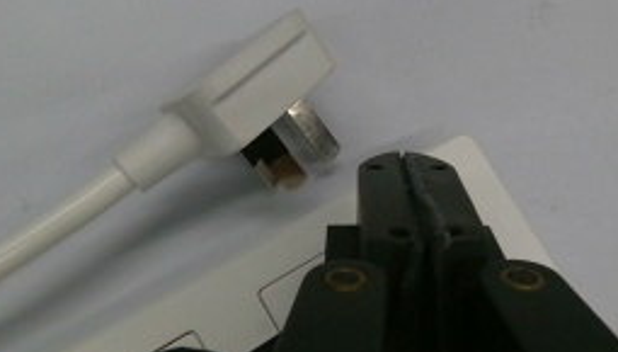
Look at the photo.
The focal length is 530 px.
Checking: how far is the spot at pixel (536, 20) from my camera right now?
(A) 0.084 meters
(B) 0.166 meters
=> B
Please identify which of the spot at pixel (473, 229) and the spot at pixel (580, 275) is nearest the camera.
(A) the spot at pixel (580, 275)
(B) the spot at pixel (473, 229)
=> B
Tell me how far into the scene the spot at pixel (151, 258) sits, measured from the camera.
(A) 0.138 meters
(B) 0.329 meters
(C) 0.213 meters
=> A
